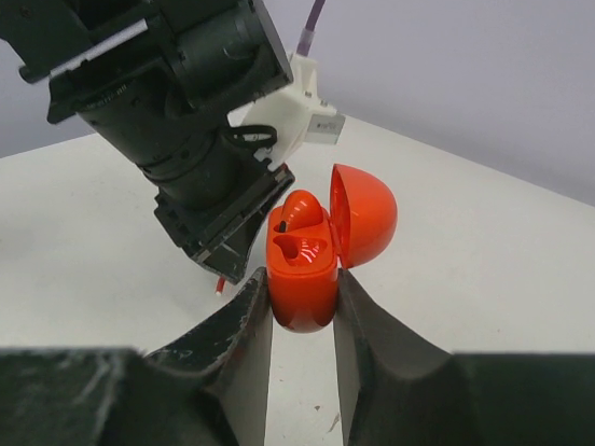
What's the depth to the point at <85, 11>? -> 20.0 cm
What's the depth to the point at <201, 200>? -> 29.4 cm
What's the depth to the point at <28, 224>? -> 48.2 cm
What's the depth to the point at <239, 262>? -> 36.2 cm
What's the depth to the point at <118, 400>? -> 3.2 cm
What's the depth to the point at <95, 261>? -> 43.2 cm
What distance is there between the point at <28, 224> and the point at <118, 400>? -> 53.6 cm
